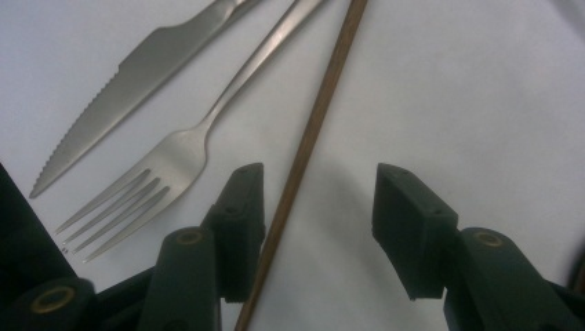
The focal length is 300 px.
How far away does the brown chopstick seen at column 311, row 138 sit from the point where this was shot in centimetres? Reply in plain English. The depth is 13.0 centimeters.
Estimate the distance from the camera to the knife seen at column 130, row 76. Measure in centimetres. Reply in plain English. It's 13.4 centimeters away.
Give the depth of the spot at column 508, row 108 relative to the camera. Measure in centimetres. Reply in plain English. I'd say 12.7 centimeters.
